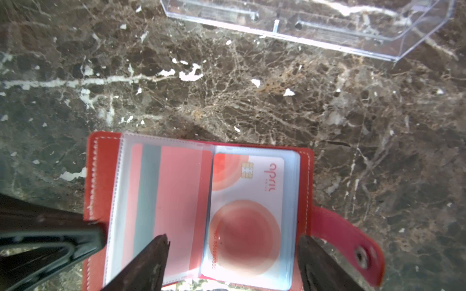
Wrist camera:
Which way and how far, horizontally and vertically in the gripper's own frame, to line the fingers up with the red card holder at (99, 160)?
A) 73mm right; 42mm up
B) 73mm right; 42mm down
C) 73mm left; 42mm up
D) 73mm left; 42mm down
C
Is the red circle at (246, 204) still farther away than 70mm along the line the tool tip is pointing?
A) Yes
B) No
B
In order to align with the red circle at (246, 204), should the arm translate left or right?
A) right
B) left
A
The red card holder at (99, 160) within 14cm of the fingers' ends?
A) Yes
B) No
A
